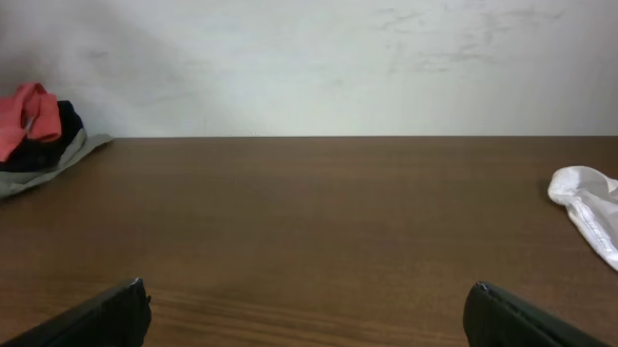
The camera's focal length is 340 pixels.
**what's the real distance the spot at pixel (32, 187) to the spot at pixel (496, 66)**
approx. 77.2 cm

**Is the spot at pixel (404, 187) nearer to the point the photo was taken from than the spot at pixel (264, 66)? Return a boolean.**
true

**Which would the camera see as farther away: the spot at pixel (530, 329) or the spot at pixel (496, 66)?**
the spot at pixel (496, 66)

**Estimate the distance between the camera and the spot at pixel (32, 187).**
approx. 55.4 cm

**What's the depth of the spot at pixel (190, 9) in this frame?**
approx. 57.0 cm

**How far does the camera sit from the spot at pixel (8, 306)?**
approx. 33.1 cm

